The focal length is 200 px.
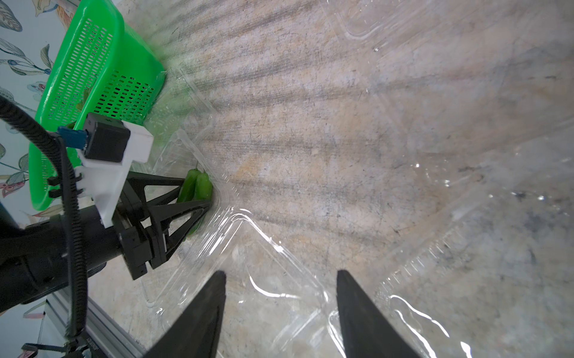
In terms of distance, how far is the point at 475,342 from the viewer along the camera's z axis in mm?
141

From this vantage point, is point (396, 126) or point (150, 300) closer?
point (396, 126)

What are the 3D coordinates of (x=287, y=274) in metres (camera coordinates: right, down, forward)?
(0.008, 0.102, 0.215)

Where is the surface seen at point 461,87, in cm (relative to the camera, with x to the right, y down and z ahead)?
(14.9, -6.4, 16.4)

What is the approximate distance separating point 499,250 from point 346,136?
5.39 inches

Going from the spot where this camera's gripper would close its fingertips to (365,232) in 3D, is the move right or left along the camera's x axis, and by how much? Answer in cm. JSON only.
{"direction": "right", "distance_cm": 7.8}

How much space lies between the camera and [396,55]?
0.627 feet

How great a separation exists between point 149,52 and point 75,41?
0.747ft

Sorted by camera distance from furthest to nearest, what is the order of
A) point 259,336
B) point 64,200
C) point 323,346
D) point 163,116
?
point 163,116, point 259,336, point 323,346, point 64,200

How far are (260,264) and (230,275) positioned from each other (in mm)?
48

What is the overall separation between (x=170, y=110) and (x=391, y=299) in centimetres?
40.7

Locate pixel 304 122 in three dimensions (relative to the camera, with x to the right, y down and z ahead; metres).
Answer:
(0.027, -0.052, 0.229)

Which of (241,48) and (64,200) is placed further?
(241,48)

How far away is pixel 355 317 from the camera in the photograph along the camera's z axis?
2.97 inches

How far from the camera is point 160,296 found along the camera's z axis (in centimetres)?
31.1

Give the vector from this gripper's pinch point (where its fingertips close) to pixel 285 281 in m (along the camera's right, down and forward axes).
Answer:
(0.005, 0.059, 0.119)

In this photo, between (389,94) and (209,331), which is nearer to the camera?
(209,331)

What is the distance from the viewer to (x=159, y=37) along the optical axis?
0.42 metres

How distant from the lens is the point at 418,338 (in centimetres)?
15.6

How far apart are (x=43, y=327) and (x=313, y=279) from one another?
772 mm

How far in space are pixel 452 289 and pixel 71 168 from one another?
30.8 cm

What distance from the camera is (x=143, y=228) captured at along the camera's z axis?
0.668 feet

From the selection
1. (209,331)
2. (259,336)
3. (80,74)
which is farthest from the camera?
(80,74)

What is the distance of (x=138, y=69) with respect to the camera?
0.33m

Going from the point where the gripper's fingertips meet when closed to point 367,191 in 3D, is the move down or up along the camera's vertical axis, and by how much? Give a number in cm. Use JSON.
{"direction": "up", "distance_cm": 3.3}

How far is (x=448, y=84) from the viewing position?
0.17 meters

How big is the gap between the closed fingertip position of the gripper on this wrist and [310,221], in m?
0.12
